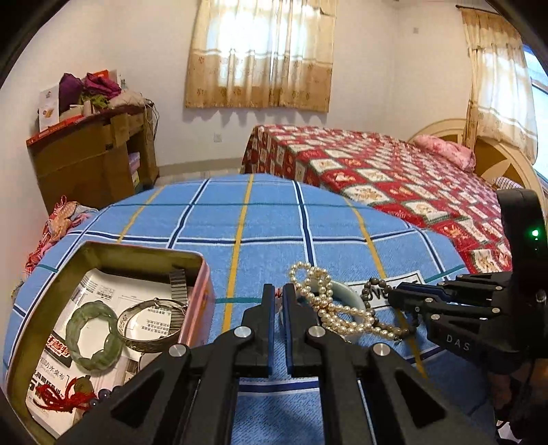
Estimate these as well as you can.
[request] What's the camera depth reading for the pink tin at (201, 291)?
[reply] 0.133 meters
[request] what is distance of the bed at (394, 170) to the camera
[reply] 0.571 meters
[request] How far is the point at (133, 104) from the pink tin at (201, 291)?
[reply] 1.539 meters
